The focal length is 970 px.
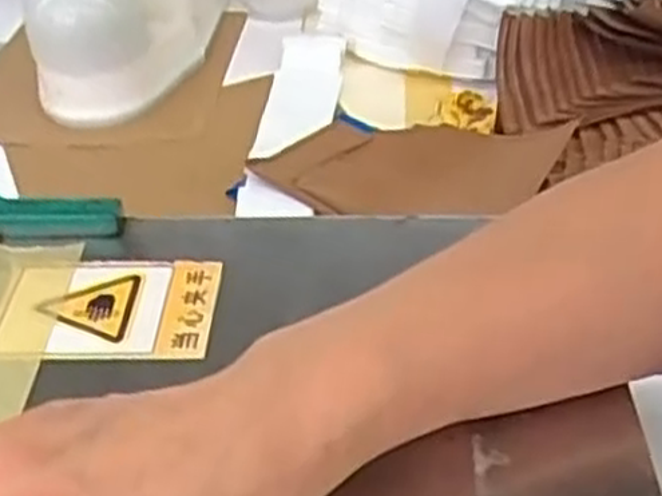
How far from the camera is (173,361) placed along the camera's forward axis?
377 millimetres

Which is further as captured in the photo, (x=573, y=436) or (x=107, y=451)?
(x=573, y=436)

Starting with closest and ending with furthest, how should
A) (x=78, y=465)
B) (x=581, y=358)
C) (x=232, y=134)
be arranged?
(x=78, y=465) < (x=581, y=358) < (x=232, y=134)

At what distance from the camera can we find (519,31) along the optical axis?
0.78m

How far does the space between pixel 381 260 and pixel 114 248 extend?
0.392 feet

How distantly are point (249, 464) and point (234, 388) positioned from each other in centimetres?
2.7

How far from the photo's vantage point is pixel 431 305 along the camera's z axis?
1.070ft

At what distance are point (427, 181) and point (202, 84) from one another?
241 millimetres

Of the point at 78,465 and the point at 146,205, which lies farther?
the point at 146,205

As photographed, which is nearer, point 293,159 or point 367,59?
point 293,159

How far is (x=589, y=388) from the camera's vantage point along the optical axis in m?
0.34

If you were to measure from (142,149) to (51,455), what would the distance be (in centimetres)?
49.1

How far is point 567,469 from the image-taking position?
329 millimetres

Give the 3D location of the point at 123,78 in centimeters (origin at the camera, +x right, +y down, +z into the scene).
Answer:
(-16.6, -13.6, 80.2)

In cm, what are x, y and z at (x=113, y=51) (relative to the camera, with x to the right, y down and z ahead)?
(-17.2, -15.5, 79.0)

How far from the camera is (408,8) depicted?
793mm

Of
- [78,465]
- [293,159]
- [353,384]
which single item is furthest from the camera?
[293,159]

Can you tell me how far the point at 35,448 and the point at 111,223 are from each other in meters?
0.18

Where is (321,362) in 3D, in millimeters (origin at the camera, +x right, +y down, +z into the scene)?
(-3, 36, 302)

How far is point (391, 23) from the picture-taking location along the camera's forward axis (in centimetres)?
80.4

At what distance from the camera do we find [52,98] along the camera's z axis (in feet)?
2.57

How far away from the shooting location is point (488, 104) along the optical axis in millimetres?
700

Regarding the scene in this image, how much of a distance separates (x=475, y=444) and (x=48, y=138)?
52.0 centimetres
